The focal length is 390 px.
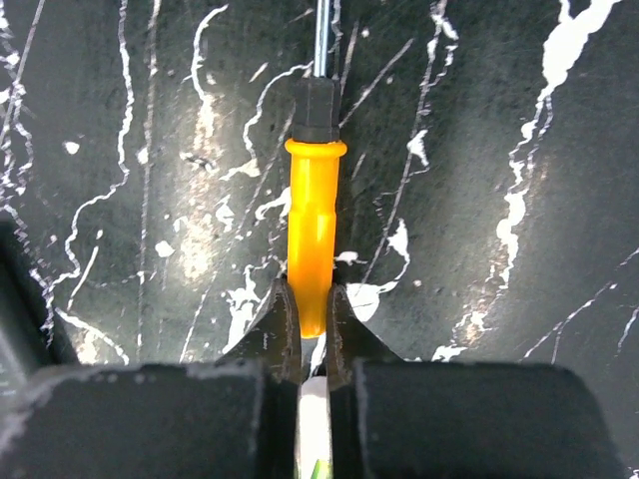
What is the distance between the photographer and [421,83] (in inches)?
4.84

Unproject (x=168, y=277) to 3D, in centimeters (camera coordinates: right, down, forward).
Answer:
(-6.3, 1.4, 15.8)

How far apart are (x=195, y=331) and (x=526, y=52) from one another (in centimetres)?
15.9

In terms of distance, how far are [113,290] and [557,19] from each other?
0.608 feet

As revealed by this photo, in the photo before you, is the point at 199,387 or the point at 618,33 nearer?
the point at 199,387

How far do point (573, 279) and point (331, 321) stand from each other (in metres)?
0.096

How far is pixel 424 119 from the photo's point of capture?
0.416ft

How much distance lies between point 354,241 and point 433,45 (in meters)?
0.069

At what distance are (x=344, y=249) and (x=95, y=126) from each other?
100 millimetres

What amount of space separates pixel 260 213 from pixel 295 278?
0.029 m

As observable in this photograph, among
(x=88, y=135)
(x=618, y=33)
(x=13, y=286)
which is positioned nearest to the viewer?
(x=618, y=33)

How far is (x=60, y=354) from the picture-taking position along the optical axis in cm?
17.9

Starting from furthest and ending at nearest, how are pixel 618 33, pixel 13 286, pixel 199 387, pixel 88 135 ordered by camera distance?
pixel 13 286 > pixel 88 135 > pixel 618 33 > pixel 199 387

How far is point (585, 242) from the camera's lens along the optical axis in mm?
137

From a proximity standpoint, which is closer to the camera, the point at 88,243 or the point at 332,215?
the point at 332,215

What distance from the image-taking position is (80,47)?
12.8 centimetres

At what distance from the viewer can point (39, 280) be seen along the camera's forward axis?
0.164m

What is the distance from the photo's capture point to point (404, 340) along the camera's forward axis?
0.159m

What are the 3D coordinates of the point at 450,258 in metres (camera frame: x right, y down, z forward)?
(0.047, 0.006, 0.144)

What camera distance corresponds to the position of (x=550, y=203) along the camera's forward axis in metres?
0.133

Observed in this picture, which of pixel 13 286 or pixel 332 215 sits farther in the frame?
pixel 13 286

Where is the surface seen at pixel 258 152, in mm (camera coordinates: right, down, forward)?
(-23, -32, 136)

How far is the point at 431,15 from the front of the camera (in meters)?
0.116
